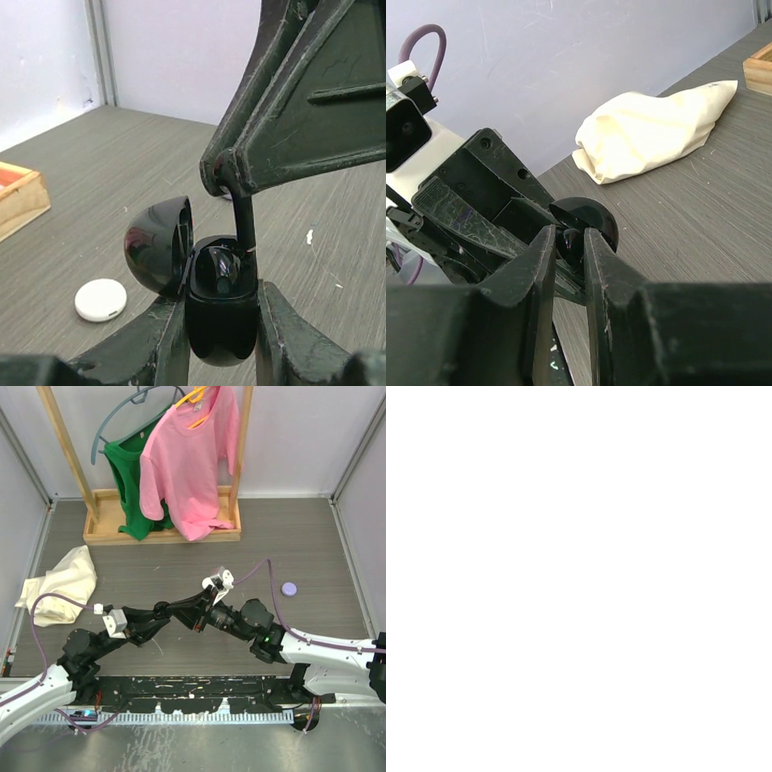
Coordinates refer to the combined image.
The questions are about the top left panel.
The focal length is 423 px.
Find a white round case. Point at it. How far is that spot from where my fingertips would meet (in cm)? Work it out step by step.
Where the fingertips would meet: at (219, 288), depth ~ 14.9 cm
White round case: at (102, 300), depth ~ 40.7 cm
Forward = object depth - fingertip depth = 40.7 - 14.9 = 25.8 cm
Right of the fingertips ~ -11.7 cm
Down from the fingertips ~ 4.2 cm
Straight-line distance = sqrt(forward**2 + right**2 + down**2) = sqrt(25.8**2 + (-11.7)**2 + 4.2**2) = 28.6 cm
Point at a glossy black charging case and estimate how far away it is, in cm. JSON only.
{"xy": [223, 328], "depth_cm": 11.2}
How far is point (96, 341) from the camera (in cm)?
38.6
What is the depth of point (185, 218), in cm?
12.4
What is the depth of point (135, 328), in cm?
9.6
